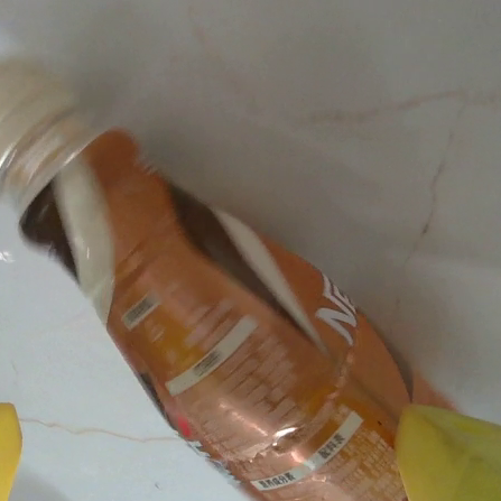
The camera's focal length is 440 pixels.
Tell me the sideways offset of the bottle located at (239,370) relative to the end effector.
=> right 0.006 metres
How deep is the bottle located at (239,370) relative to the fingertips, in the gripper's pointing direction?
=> 0.005 metres
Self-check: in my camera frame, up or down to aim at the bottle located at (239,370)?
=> up
